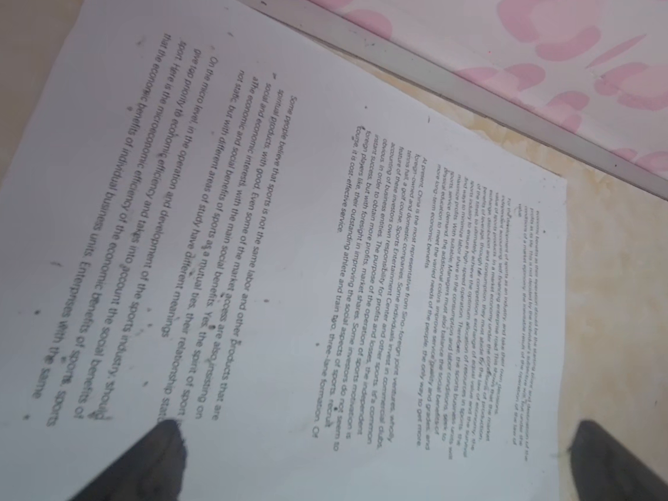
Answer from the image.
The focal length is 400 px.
(1) quick check: the sheet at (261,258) left or right of the tool tip
Tell me briefly.
Solution: Left!
(2) Is the sheet beyond where the jaws end up after a 2 inches advance along their pointing direction? Return a boolean.
Solution: true
